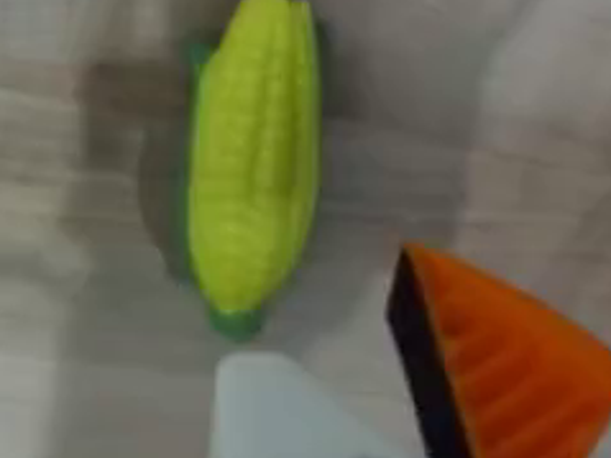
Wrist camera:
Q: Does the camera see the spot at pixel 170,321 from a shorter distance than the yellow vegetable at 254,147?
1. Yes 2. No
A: 2
